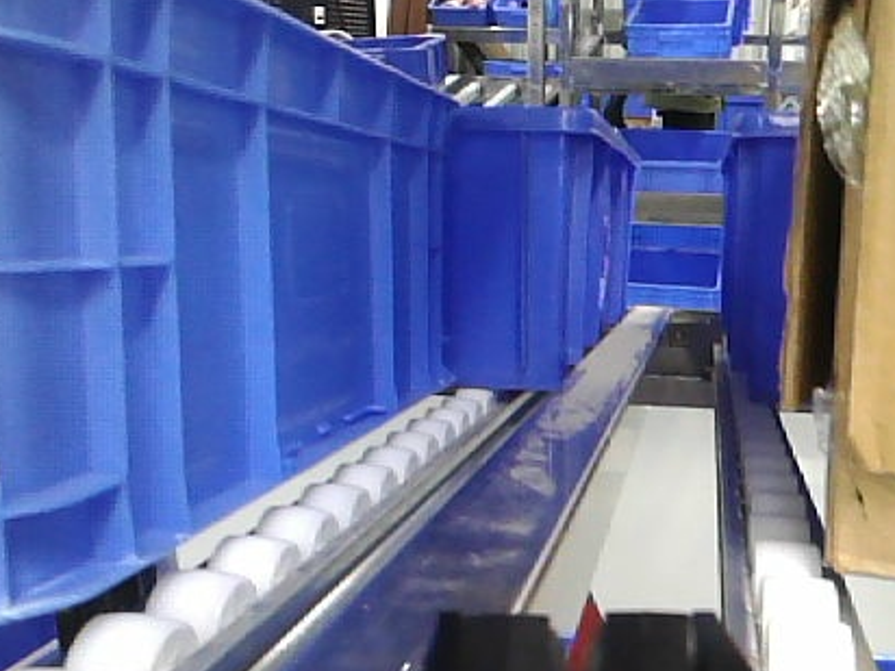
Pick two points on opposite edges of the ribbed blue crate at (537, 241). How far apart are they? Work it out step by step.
True size: about 16.6 cm
Edges: (533, 388), (542, 110)
Size in the image = sqrt((542 - 533)^2 + (388 - 110)^2) = 278 px
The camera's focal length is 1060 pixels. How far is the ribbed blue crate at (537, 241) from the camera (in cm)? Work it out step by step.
Depth = focal length * true size / size in the image = 1060 * 16.6 / 278 = 63.3 cm
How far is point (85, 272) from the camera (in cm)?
26.7
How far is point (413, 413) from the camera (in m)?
0.586
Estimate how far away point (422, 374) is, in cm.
57.4
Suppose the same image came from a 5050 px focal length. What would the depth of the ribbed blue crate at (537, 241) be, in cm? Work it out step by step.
Depth = focal length * true size / size in the image = 5050 * 16.6 / 278 = 301.5 cm
